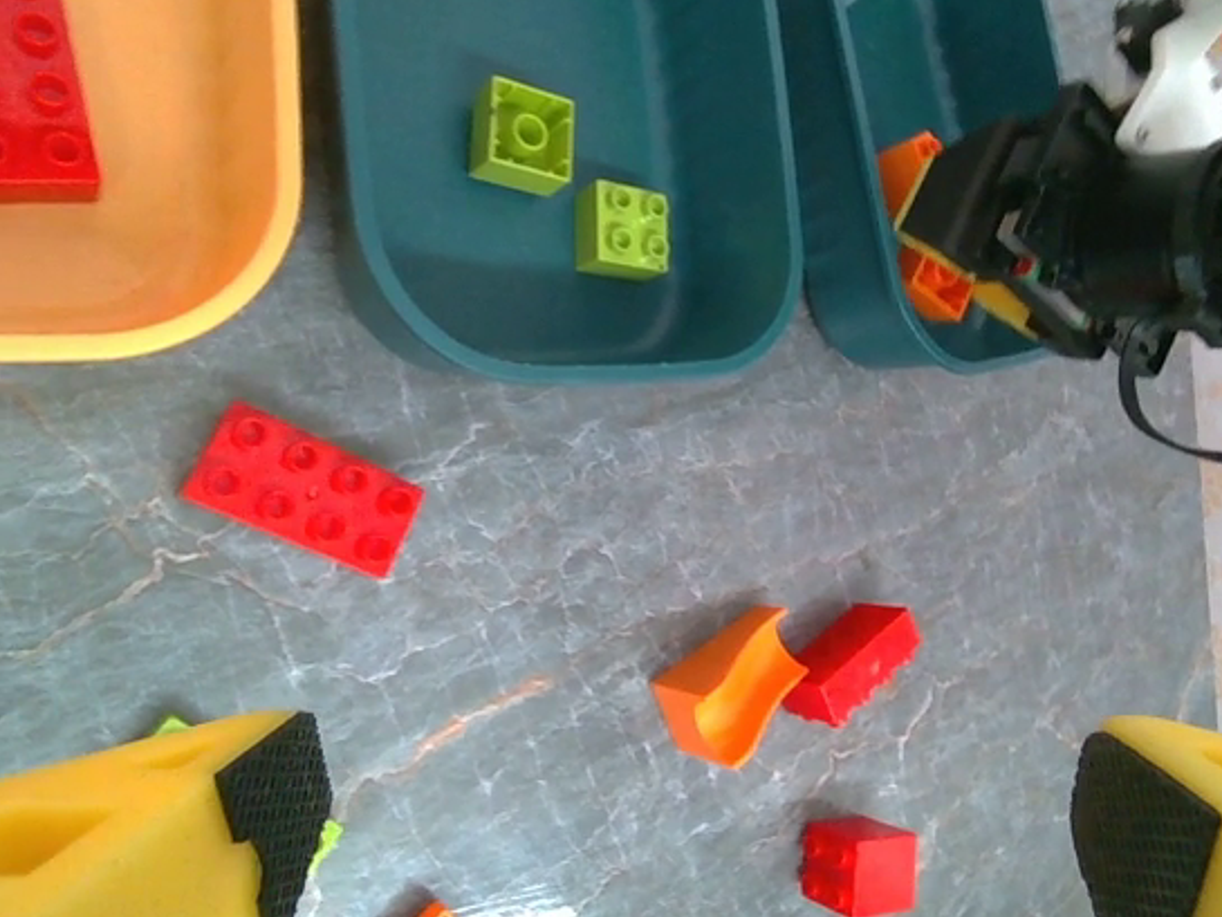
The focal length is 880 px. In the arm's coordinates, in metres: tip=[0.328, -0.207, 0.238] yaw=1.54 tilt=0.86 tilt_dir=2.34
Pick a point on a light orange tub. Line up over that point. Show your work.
Light orange tub: at (207, 317)
Where the gripper would land: (251, 622)
Offset right in the image: about -0.026 m
Offset up in the image: about 0.078 m
Image right, in the arm's axes = (cos(yaw), sin(yaw)) = (cos(1.54), sin(1.54)) = (0.031, 1.000)
Image up, in the arm's axes = (-sin(yaw), cos(yaw)) = (-1.000, 0.031)
Move = offset right * image right + offset up * image up = -0.026 * (0.031, 1.000) + 0.078 * (-1.000, 0.031) = (-0.079, -0.024) m
Goal = tip + move = (0.328, -0.207) + (-0.079, -0.024) = (0.249, -0.231) m
Distance to move = sqrt((-0.079)^2 + (-0.024)^2) = 0.083 m
Lined up before moving (within 0.02 m)? 0.083 >= 0.02, so no
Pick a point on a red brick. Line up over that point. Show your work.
Red brick: at (39, 36)
Where the gripper would land: (251, 622)
Offset right in the image: about -0.064 m
Offset up in the image: about 0.160 m
Image right, in the arm's axes = (cos(yaw), sin(yaw)) = (cos(1.54), sin(1.54)) = (0.031, 1.000)
Image up, in the arm's axes = (-sin(yaw), cos(yaw)) = (-1.000, 0.031)
Move = offset right * image right + offset up * image up = -0.064 * (0.031, 1.000) + 0.160 * (-1.000, 0.031) = (-0.162, -0.059) m
Goal = tip + move = (0.328, -0.207) + (-0.162, -0.059) = (0.166, -0.266) m
Distance to move = sqrt((-0.162)^2 + (-0.059)^2) = 0.172 m
Lined up before moving (within 0.02 m)? 0.172 >= 0.02, so no
